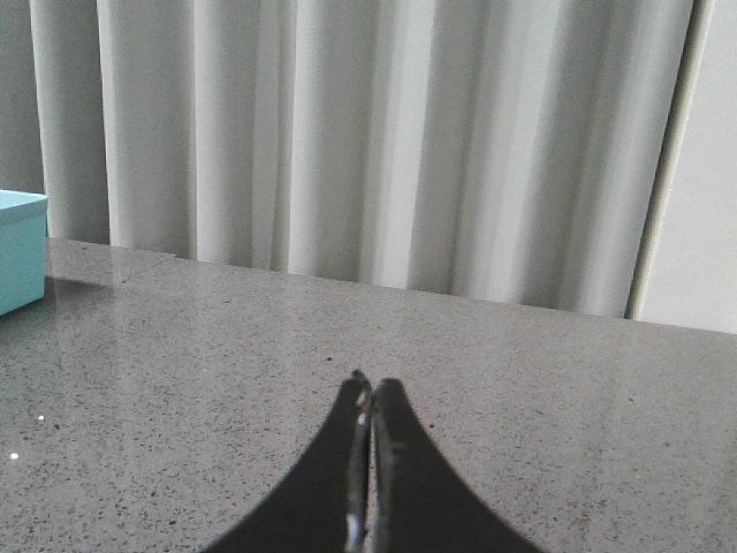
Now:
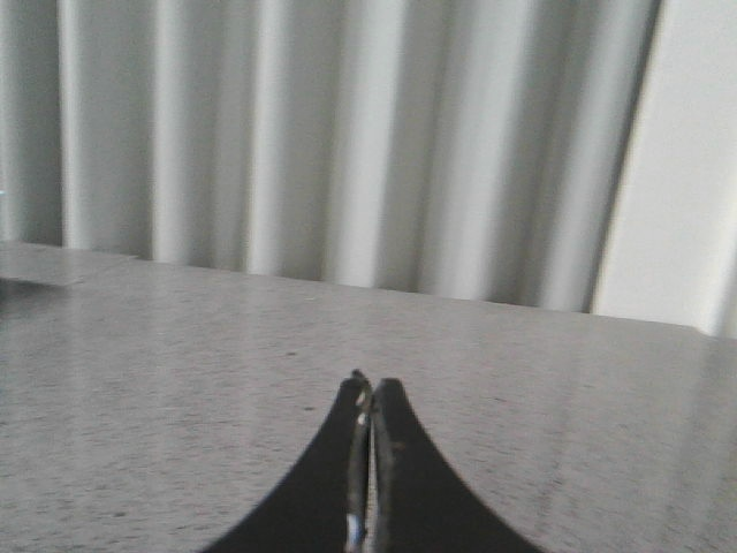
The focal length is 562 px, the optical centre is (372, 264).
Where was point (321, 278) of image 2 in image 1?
[358, 279]
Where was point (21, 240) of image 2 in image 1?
[67, 238]
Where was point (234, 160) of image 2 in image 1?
[272, 162]
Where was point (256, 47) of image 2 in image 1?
[295, 50]
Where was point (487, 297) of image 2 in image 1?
[524, 301]
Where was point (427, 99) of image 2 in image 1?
[466, 101]
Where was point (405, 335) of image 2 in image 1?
[442, 341]
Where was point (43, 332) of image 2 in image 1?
[91, 333]
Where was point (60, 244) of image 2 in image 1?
[104, 243]
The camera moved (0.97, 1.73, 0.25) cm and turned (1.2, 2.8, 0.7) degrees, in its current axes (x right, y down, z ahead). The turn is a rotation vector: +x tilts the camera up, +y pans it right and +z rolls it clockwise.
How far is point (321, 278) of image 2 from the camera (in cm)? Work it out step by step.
Same point in image 1: (358, 279)
Lens distortion: small
Corrected for the turn = (358, 279) rotated by (-1.2, -2.8, -0.7) degrees = (331, 291)
Disparity in y = 291 - 278 = 13 px
Pixels from centre = 291 - 264 = 27 px
Depth = (focal length * move down - pixels from centre * move ahead) / disparity = (562 * 1.73 - 27 * 0.25) / 13 = (972.26 - 6.75) / 13 = 965.51 / 13 = 74.3 cm
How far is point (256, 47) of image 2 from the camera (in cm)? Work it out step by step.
Same point in image 1: (295, 50)
Lens distortion: small
Corrected for the turn = (295, 50) rotated by (-1.2, -2.8, -0.7) degrees = (265, 63)
Disparity in y = 63 - 47 = 16 px
Pixels from centre = 63 - 264 = -201 px
Depth = (focal length * move down - pixels from centre * move ahead) / disparity = (562 * 1.73 - (-201) * 0.25) / 16 = (972.26 - (-50.25)) / 16 = 1022.51 / 16 = 63.9 cm
